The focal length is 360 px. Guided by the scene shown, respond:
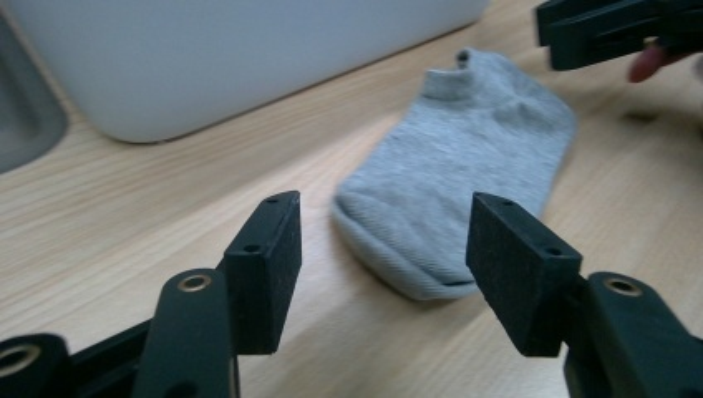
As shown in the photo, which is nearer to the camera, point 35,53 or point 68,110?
point 68,110

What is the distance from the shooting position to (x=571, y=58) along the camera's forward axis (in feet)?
0.662

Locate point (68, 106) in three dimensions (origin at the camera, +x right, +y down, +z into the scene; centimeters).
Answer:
(-13.7, -4.5, 17.4)

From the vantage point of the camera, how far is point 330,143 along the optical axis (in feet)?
0.585

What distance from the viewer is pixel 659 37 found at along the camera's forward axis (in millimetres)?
187

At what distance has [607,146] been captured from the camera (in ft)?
0.666

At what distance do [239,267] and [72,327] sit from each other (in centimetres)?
8.2

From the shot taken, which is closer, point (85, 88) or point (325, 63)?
point (85, 88)

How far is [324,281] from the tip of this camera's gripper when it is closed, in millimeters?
36

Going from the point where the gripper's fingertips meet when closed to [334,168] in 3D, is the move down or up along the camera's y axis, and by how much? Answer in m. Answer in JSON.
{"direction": "up", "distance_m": 0.021}

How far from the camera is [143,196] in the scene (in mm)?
145

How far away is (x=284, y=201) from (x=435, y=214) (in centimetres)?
6.3

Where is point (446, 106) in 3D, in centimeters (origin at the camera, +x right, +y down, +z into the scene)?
(5.0, -4.7, 18.4)

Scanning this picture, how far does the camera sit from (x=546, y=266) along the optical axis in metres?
0.067

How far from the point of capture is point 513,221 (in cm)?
8.0

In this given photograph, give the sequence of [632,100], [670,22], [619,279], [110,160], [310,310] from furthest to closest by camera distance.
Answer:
[632,100] → [670,22] → [110,160] → [310,310] → [619,279]

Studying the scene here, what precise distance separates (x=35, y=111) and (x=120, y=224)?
0.280 feet

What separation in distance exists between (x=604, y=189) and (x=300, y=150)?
0.500 feet

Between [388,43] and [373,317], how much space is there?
0.172 m

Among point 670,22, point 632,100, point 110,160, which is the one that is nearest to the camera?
point 110,160

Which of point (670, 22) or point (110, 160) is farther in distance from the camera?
point (670, 22)

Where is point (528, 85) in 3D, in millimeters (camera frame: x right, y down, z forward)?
(99, -63, 198)

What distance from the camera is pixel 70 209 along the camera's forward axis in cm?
13.7

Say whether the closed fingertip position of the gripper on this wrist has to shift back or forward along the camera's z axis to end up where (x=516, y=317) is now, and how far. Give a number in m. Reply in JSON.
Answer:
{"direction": "back", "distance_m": 0.037}

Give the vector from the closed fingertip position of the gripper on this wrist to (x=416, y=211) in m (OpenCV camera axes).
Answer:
(0.014, -0.002, 0.018)

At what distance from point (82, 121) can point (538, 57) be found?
0.291m

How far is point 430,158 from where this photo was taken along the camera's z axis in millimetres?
163
